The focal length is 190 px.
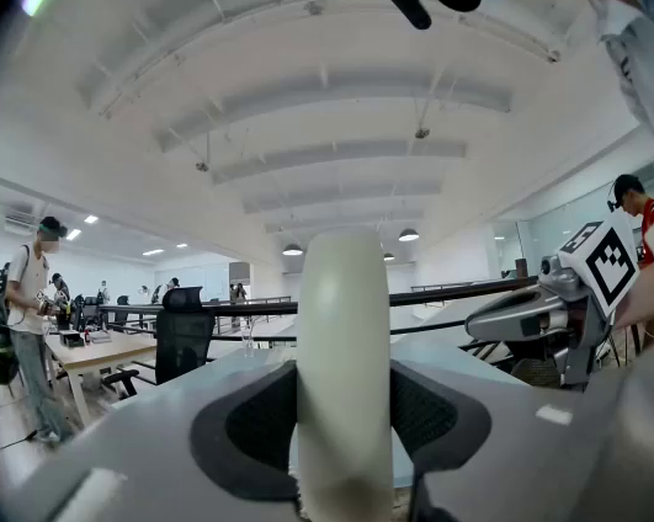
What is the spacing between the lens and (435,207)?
496.8cm

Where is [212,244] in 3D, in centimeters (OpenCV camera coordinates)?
(-277.5, -41.8, 415.9)

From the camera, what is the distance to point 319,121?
2675 mm

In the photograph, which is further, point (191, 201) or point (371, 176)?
point (371, 176)

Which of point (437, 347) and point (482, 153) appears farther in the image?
point (482, 153)

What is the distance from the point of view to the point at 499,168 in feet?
7.97

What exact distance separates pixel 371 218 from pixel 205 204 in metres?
4.74

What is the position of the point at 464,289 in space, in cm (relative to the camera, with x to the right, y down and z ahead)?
(88.7, 18.2, 100.7)

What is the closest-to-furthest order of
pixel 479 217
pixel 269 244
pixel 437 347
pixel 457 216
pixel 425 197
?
pixel 437 347
pixel 479 217
pixel 457 216
pixel 425 197
pixel 269 244

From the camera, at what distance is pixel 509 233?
139.93 inches

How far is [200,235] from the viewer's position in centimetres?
375.6

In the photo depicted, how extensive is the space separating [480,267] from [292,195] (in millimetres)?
5127

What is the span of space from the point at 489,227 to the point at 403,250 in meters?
3.61

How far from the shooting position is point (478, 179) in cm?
304.5

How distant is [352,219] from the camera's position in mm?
6026

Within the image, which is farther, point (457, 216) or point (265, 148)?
point (457, 216)

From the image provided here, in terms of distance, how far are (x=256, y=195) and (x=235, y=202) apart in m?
0.68

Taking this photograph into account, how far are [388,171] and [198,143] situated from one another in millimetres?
3911

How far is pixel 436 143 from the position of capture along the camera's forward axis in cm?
311.8

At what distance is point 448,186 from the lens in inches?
162.41

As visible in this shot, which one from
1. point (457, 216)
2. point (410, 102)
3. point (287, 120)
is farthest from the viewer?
point (457, 216)

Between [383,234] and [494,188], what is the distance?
13.828 ft

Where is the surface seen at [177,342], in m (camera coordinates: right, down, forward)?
(-0.955, 0.506, 0.953)
